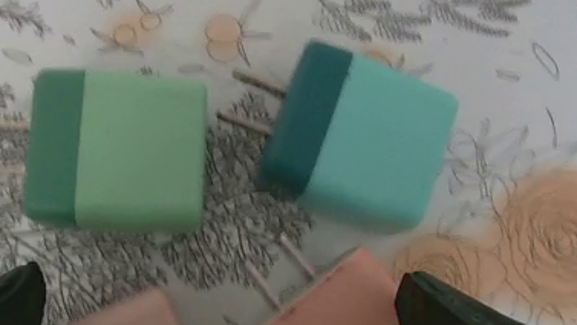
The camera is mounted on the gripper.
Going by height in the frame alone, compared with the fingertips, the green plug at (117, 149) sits higher.
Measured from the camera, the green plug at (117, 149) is 152 millimeters away.
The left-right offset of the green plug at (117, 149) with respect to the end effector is 26 millimeters left.
